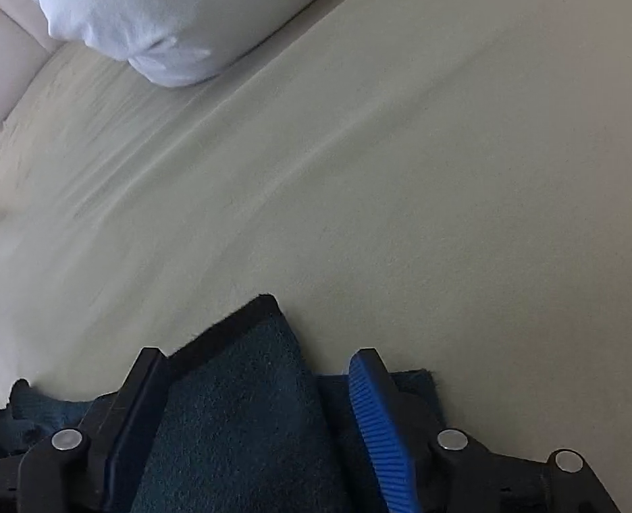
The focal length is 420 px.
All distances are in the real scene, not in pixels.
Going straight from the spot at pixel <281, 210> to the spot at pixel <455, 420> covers 113 mm.
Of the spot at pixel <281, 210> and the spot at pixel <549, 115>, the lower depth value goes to the spot at pixel <549, 115>.
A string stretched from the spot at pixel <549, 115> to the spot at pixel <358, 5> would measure 149 mm.
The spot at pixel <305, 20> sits 246 mm from the camera.
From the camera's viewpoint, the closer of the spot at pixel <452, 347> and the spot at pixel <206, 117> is the spot at pixel <452, 347>.
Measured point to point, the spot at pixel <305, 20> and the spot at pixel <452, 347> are 228 mm apart.
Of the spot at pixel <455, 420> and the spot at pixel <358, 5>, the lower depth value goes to the spot at pixel <455, 420>.
